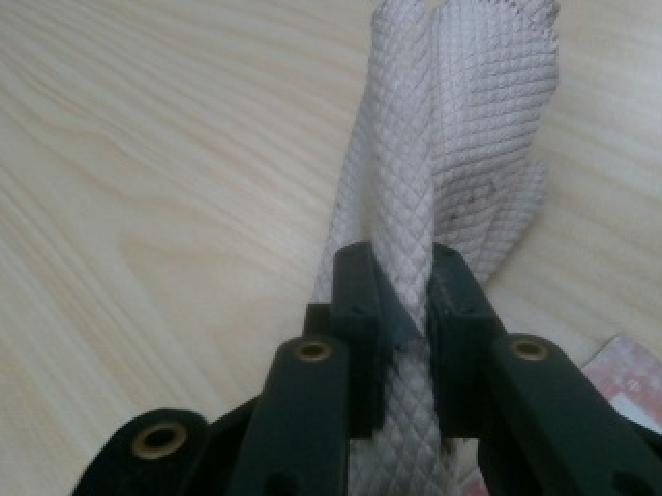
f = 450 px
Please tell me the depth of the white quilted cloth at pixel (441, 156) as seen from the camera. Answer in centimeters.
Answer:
9.8
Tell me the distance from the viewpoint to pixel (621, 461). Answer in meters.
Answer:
0.046
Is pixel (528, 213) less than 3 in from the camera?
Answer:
No
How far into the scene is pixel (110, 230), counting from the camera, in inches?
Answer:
7.0
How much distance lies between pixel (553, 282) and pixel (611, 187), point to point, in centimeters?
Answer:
4.0
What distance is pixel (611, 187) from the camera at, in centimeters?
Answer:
14.0
